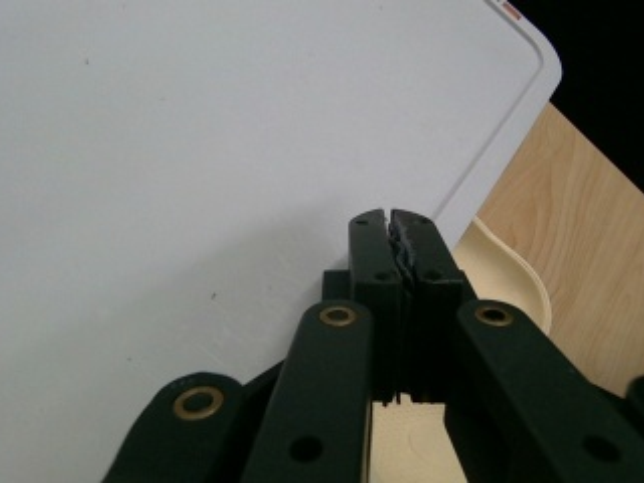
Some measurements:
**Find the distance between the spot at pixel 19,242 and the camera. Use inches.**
3.6 inches

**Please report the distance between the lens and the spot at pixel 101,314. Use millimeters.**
90 millimeters

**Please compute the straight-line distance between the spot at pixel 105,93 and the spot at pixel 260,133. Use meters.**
0.039 meters

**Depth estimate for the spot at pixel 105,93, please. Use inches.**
4.3 inches

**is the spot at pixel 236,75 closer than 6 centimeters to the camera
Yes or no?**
no

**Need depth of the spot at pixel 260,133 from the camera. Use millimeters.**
121 millimeters

